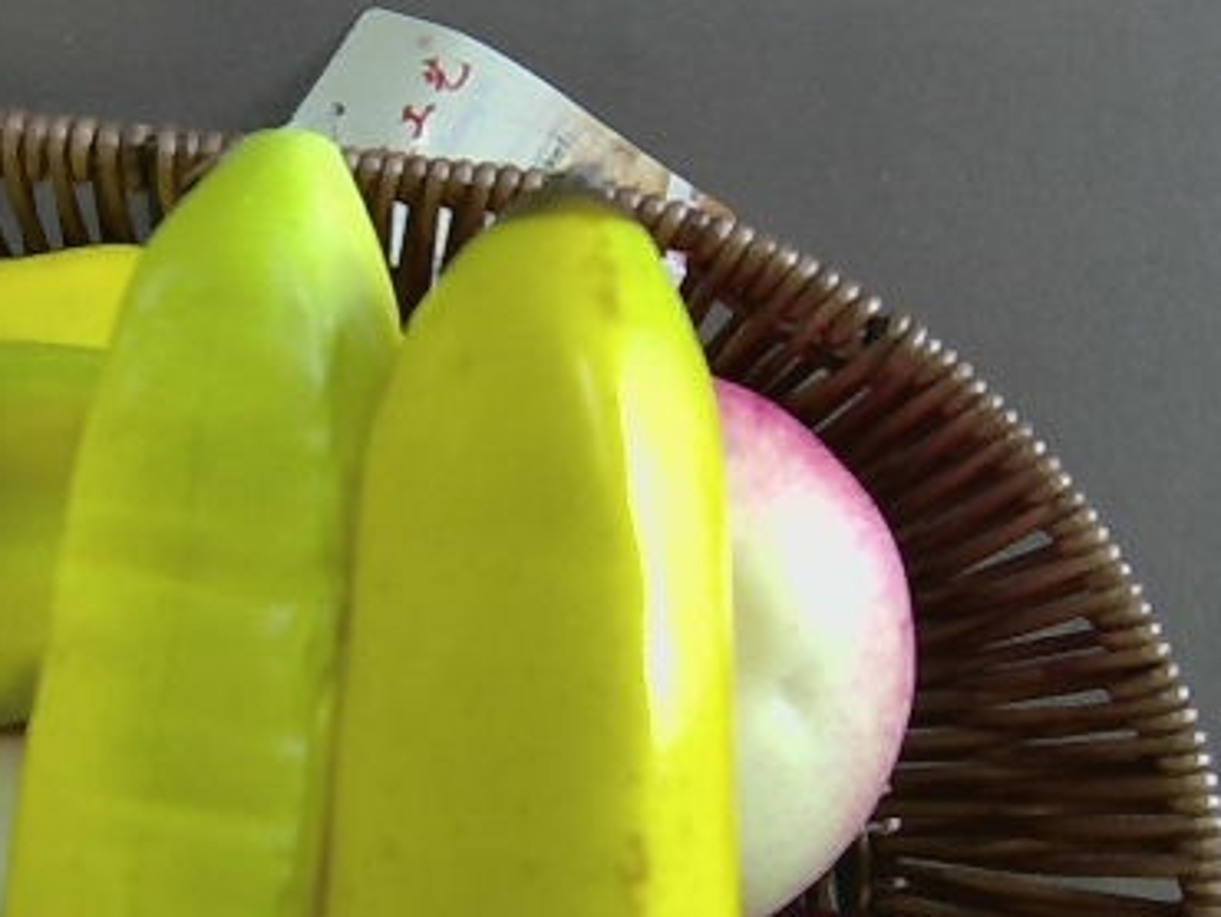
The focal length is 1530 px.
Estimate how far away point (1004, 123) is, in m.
0.258
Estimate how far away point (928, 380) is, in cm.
21.6
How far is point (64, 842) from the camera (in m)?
0.157
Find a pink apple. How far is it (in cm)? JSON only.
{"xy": [826, 651], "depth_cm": 18.0}
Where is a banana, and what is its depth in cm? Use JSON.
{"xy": [532, 915], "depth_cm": 13.8}
